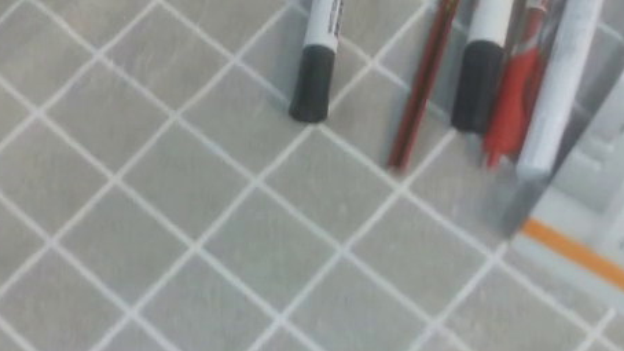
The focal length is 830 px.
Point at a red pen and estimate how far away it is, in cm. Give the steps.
Location: (521, 84)
Edges: (516, 46), (548, 55)
Apparent size = sqrt((548 - 516)**2 + (55 - 46)**2) = 33 px
Physical size ~ 1.4 cm
Distance = focal length * physical size / apparent size = 830 * 1.4 / 33 = 35.2 cm
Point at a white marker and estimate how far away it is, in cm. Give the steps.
Location: (487, 36)
Edges: (470, 28), (506, 35)
Apparent size = sqrt((506 - 470)**2 + (35 - 28)**2) = 37 px
Physical size ~ 1.6 cm
Distance = focal length * physical size / apparent size = 830 * 1.6 / 37 = 35.9 cm
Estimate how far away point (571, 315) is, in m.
0.33
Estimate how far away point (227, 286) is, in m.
0.34
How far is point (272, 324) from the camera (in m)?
0.34
